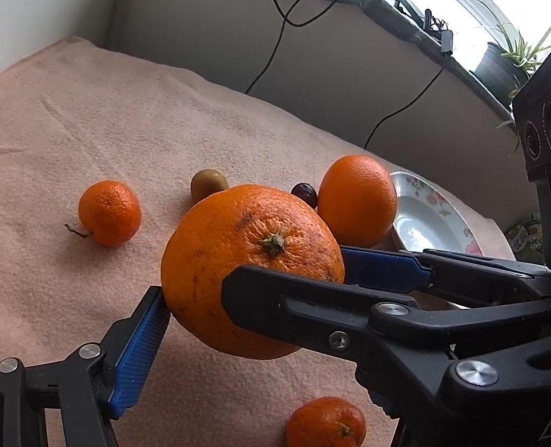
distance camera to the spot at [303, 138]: 33.2 centimetres
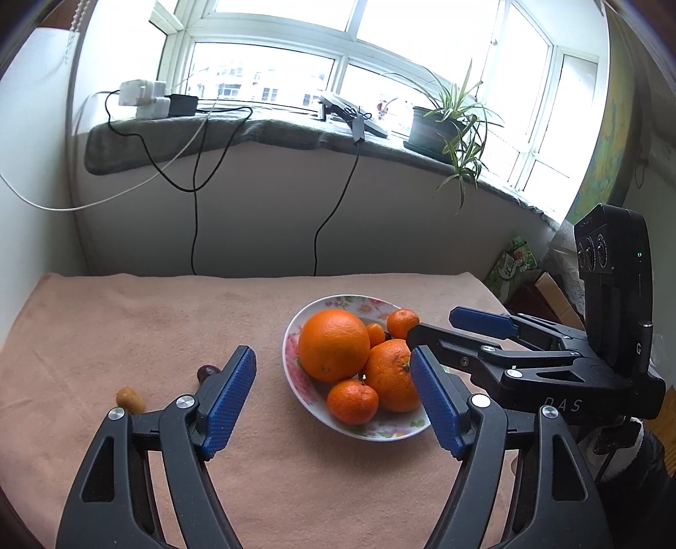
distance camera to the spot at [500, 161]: 150.4 centimetres
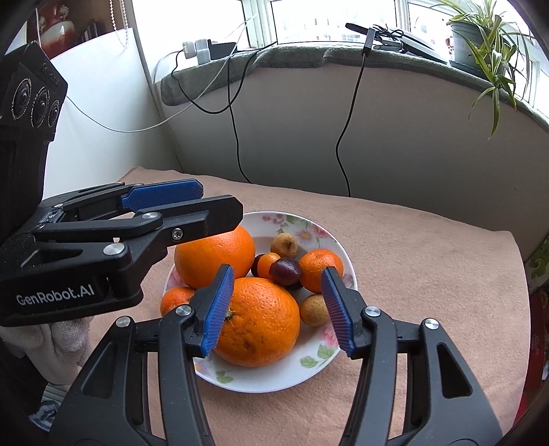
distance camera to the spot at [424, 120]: 26.1 centimetres
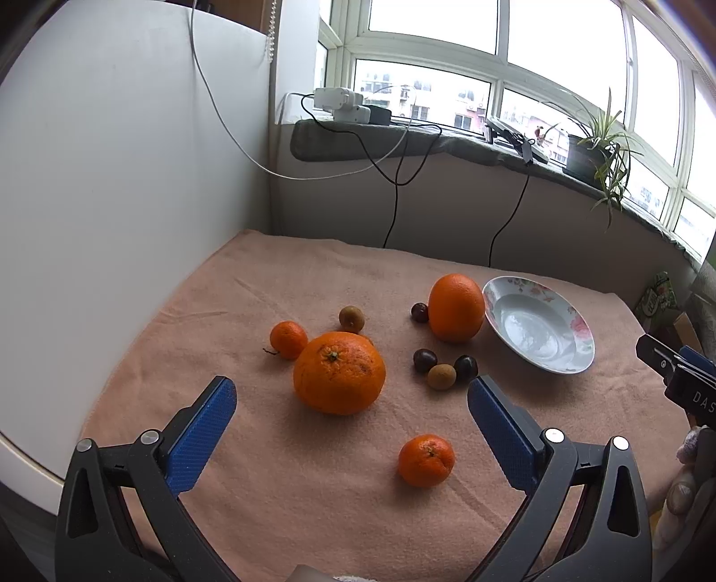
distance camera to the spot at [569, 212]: 46.9 centimetres
